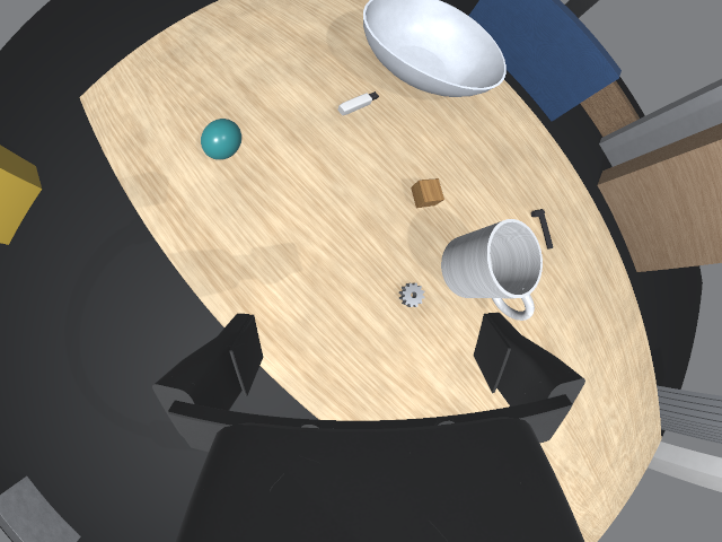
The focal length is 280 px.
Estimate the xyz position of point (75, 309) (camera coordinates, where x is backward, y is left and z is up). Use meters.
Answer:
(-0.732, 1.190, -0.162)

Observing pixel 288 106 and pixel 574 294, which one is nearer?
pixel 288 106

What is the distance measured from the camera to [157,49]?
0.241 meters

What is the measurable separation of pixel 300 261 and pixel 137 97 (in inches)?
12.54

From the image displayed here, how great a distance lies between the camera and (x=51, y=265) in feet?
2.316

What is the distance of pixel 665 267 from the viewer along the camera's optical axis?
3.906 ft

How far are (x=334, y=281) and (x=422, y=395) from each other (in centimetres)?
15.6

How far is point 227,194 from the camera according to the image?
25.5 centimetres

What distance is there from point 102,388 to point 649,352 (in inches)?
71.96

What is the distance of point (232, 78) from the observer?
0.263 metres

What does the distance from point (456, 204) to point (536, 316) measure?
186 mm

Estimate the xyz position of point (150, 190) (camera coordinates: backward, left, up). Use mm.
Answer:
(-236, 227, 87)

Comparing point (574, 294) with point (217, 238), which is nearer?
point (217, 238)

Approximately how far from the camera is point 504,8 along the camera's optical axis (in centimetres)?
95.0

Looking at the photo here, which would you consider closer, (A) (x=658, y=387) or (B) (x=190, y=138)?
(B) (x=190, y=138)

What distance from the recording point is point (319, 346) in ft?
0.864

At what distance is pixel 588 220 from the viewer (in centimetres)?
36.9
